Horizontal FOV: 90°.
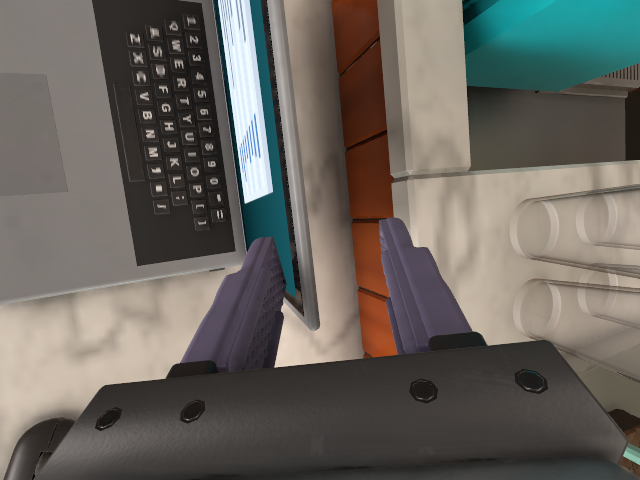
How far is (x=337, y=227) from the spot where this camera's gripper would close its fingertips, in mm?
251

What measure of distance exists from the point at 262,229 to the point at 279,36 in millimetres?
116

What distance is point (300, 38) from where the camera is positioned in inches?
14.65

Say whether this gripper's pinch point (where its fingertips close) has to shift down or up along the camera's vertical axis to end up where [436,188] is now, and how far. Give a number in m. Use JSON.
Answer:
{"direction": "up", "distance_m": 0.050}

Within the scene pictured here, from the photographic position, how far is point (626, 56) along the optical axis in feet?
1.23

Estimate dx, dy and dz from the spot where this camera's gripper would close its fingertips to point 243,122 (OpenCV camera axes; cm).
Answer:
(-5.9, -9.0, 7.4)

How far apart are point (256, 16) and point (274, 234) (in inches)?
4.05

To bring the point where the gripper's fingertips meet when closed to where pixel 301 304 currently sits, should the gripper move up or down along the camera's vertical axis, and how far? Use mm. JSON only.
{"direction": "down", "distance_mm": 22}

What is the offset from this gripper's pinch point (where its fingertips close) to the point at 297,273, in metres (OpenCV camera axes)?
(-0.015, 0.008, -0.013)

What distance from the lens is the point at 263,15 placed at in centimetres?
13.5

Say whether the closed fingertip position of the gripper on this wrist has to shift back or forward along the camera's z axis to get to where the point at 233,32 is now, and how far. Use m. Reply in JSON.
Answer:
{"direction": "forward", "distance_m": 0.061}

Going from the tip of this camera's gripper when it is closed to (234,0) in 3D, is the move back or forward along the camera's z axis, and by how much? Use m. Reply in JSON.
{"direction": "forward", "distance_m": 0.041}

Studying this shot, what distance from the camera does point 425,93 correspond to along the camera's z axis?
26.0 cm

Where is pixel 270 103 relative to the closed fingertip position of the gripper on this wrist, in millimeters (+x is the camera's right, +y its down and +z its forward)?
(-27, -67, -10)

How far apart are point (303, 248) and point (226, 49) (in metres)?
0.21

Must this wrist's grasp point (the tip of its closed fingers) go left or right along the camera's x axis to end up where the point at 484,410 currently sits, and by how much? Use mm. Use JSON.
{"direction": "right", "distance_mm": 22}

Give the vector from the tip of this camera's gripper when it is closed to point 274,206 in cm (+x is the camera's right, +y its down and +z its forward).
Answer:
(-2.8, -2.4, 1.2)

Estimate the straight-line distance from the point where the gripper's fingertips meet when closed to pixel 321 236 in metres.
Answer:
0.24

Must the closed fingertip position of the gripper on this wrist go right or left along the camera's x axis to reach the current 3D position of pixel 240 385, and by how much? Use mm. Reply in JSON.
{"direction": "left", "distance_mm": 21}

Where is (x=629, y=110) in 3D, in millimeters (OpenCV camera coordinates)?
(1685, -705, 1750)
